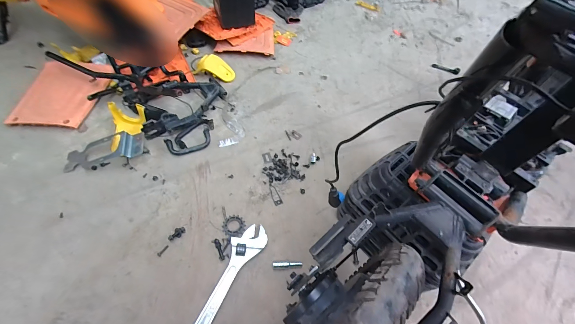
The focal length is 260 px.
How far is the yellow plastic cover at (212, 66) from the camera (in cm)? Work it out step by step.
Opposite edges: (195, 63), (235, 75)
Real size ≈ 17.9 cm
Apparent size = sqrt((235 - 195)^2 + (75 - 63)^2) = 42 px
Depth = focal length * real size / apparent size = 260 * 17.9 / 42 = 110.8 cm
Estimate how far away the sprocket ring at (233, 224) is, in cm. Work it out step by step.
Opposite edges: (222, 226), (245, 226)
Real size ≈ 6.9 cm
Apparent size = 245 - 222 = 23 px
Depth = focal length * real size / apparent size = 260 * 6.9 / 23 = 78.0 cm
